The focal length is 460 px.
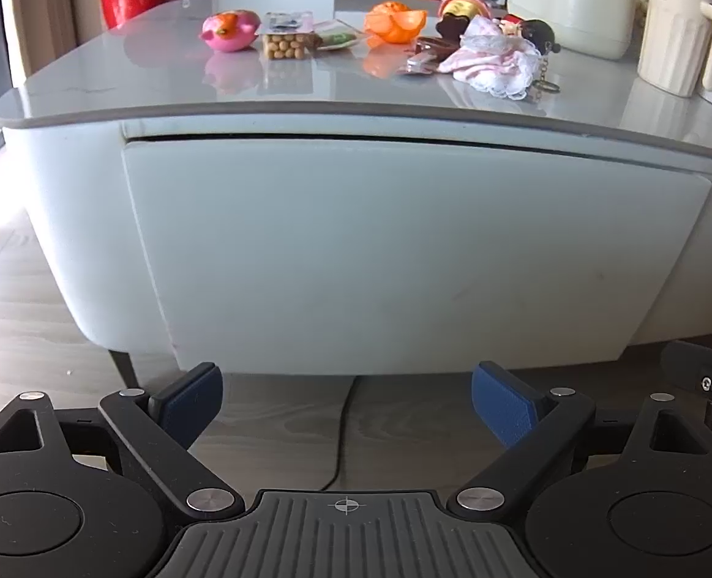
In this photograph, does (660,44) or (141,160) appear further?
(660,44)

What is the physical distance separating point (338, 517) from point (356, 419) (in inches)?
18.85

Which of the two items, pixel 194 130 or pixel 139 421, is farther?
pixel 194 130

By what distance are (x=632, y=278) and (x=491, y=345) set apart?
0.136 m

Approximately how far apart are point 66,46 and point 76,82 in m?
1.291

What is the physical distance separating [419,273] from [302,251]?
82mm

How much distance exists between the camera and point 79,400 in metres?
0.497

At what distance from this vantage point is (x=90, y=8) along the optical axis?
112.1 centimetres

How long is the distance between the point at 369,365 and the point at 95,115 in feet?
0.930

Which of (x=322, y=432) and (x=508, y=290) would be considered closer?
(x=508, y=290)

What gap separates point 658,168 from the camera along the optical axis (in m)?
0.271

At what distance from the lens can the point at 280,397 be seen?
53.6 cm

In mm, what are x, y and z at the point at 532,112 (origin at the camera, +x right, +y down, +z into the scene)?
(112, -109, 256)

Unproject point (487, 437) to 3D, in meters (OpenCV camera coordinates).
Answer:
(0.157, 0.179, 0.513)

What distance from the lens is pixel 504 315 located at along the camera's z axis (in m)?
0.353

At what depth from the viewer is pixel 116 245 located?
28.3 cm

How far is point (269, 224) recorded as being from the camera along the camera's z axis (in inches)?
11.00

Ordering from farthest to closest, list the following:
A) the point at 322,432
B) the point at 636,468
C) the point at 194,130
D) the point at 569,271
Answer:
the point at 322,432 → the point at 569,271 → the point at 194,130 → the point at 636,468

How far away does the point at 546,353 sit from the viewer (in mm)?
393

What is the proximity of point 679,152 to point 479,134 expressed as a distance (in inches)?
6.68

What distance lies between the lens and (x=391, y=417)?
52.8cm

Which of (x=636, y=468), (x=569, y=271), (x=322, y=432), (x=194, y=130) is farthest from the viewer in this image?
(x=322, y=432)

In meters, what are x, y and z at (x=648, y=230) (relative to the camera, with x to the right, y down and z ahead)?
(0.230, -0.041, 0.303)
